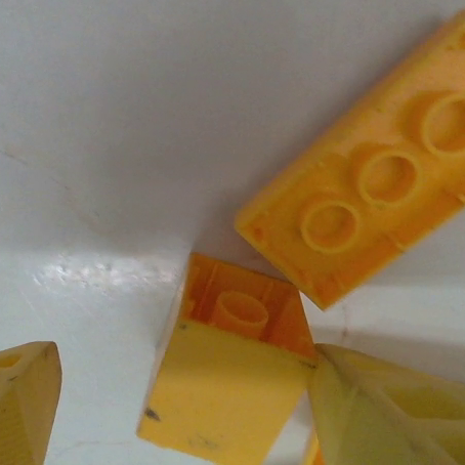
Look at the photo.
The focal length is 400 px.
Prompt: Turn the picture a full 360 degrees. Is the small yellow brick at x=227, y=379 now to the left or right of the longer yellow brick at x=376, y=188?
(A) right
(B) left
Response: B

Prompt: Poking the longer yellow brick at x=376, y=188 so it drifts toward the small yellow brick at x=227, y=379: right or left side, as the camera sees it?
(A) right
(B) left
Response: A

